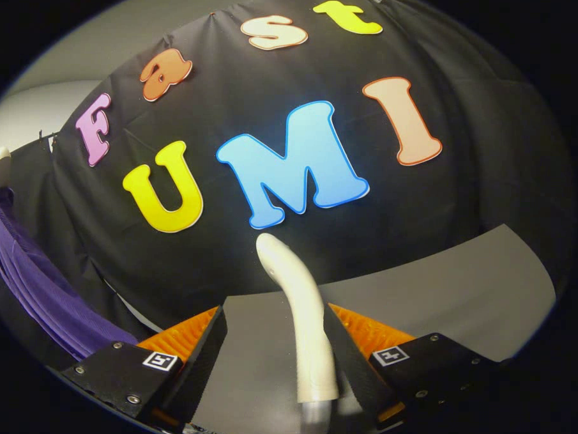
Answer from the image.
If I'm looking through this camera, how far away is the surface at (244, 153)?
It's 53.2 cm away.
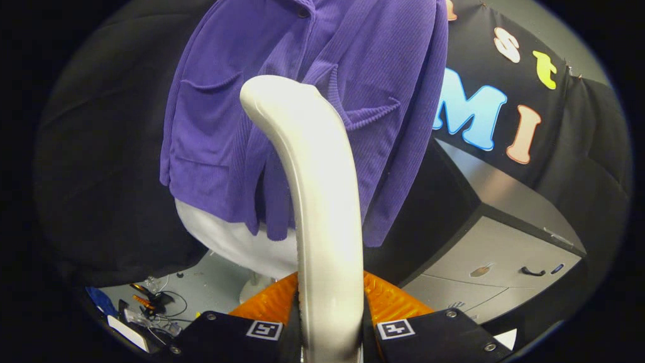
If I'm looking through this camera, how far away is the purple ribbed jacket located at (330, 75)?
It's 17.3 cm away.
